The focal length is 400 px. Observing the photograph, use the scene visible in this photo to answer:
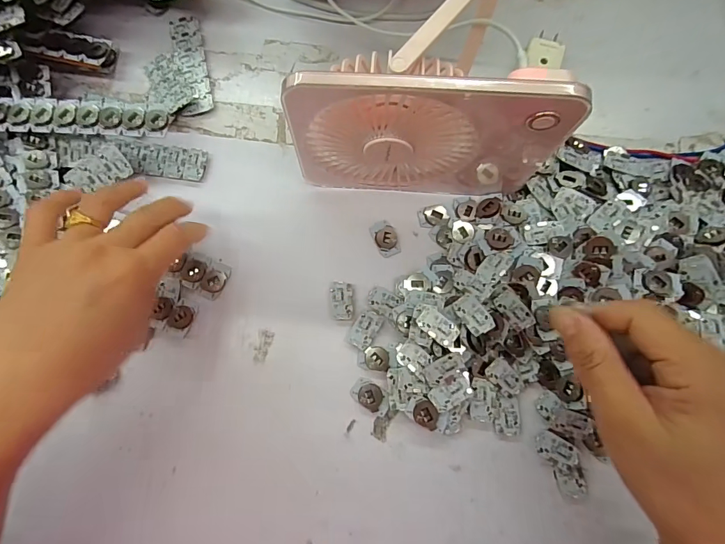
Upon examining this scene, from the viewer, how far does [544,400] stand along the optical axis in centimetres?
30.7

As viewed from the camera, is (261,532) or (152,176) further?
(152,176)

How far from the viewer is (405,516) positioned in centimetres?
29.4

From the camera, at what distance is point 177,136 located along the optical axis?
0.350 metres

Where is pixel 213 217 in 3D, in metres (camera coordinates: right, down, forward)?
(-0.130, -0.047, 0.336)

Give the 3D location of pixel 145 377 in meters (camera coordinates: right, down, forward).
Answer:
(-0.172, 0.083, 0.309)

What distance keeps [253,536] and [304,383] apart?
110 mm

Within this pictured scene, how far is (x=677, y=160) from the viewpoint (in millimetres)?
345

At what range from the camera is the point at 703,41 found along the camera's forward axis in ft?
1.244

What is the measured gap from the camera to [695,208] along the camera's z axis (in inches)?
12.84

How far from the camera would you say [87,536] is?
291 millimetres

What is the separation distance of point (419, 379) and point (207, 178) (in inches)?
9.62

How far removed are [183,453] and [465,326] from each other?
234 mm

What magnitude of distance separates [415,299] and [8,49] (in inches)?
15.20

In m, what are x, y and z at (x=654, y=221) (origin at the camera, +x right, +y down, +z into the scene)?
(0.224, -0.040, 0.321)

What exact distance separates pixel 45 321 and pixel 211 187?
0.568 feet

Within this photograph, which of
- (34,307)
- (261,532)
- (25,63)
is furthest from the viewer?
(25,63)

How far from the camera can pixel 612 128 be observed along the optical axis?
0.362 meters

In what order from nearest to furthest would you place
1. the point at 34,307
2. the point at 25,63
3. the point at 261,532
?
1. the point at 34,307
2. the point at 261,532
3. the point at 25,63

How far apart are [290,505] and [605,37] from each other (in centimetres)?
49.2

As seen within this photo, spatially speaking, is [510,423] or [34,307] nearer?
[34,307]

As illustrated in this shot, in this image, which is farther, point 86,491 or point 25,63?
point 25,63

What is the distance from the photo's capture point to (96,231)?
0.769 ft
